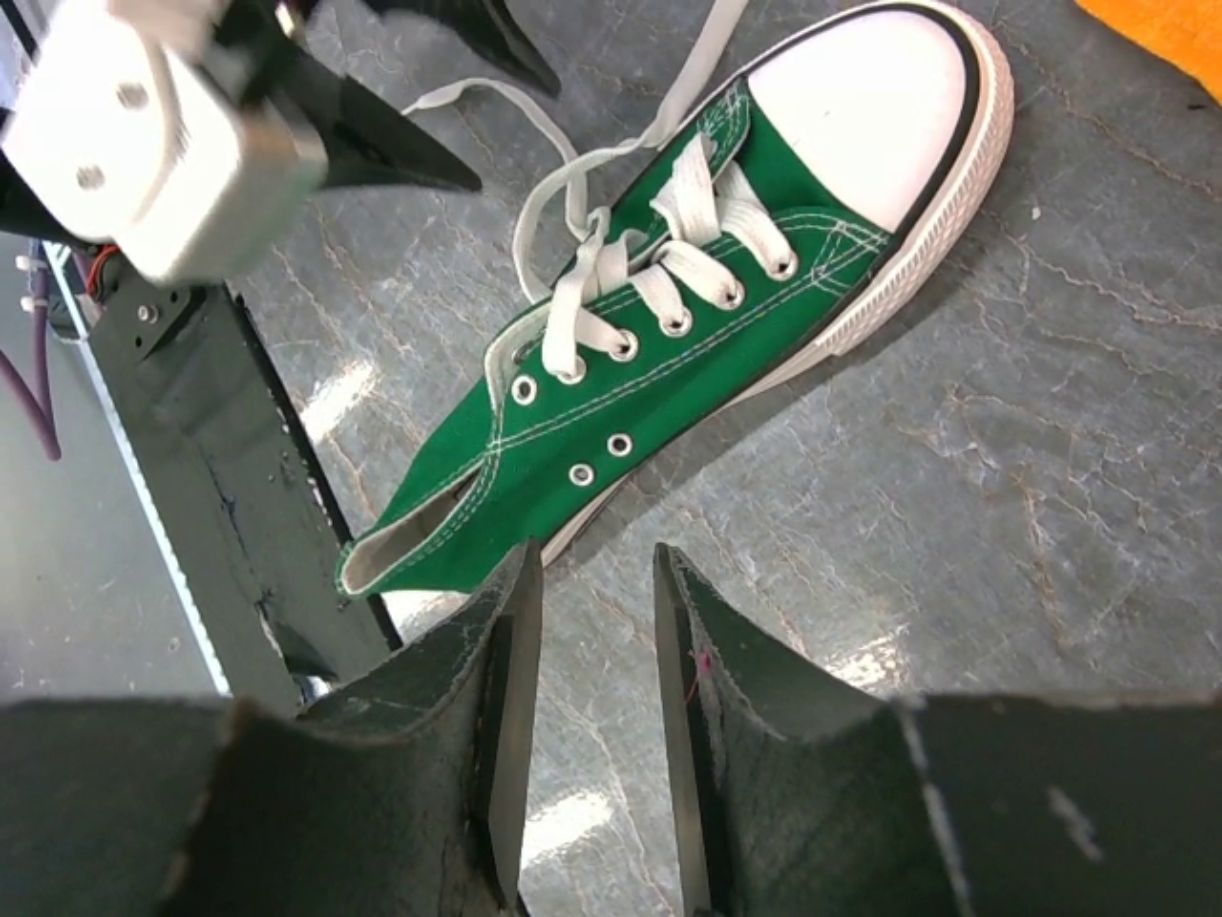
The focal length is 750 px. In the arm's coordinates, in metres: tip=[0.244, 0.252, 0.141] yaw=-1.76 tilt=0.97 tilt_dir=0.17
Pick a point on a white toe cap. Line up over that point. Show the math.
White toe cap: pixel (863, 96)
Going straight down, the gripper lands at: (766, 523)
Offset right in the image: about 0.042 m
Offset up in the image: about 0.122 m
Image right, in the arm's axes = (cos(yaw), sin(yaw)) = (cos(-1.76), sin(-1.76)) = (-0.188, -0.982)
Image up, in the arm's axes = (-sin(yaw), cos(yaw)) = (0.982, -0.188)
Move = offset right * image right + offset up * image up = 0.042 * (-0.188, -0.982) + 0.122 * (0.982, -0.188) = (0.112, -0.064) m
Target = tip + move = (0.244, 0.252) + (0.112, -0.064) = (0.356, 0.188) m
Length of the move = sqrt(0.112^2 + (-0.064)^2) = 0.129 m
Lined up before moving (within 0.02 m)? 0.129 >= 0.02, so no
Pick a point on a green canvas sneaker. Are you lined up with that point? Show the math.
Green canvas sneaker: pixel (791, 214)
Going straight down, the gripper lands at: (766, 523)
Offset right in the image: about 0.023 m
Offset up in the image: about 0.090 m
Image right, in the arm's axes = (cos(yaw), sin(yaw)) = (cos(-1.76), sin(-1.76)) = (-0.188, -0.982)
Image up, in the arm's axes = (-sin(yaw), cos(yaw)) = (0.982, -0.188)
Move = offset right * image right + offset up * image up = 0.023 * (-0.188, -0.982) + 0.090 * (0.982, -0.188) = (0.084, -0.040) m
Target = tip + move = (0.244, 0.252) + (0.084, -0.040) = (0.328, 0.212) m
Length of the move = sqrt(0.084^2 + (-0.040)^2) = 0.093 m
Lined up (within 0.02 m)? 0.093 >= 0.02, so no
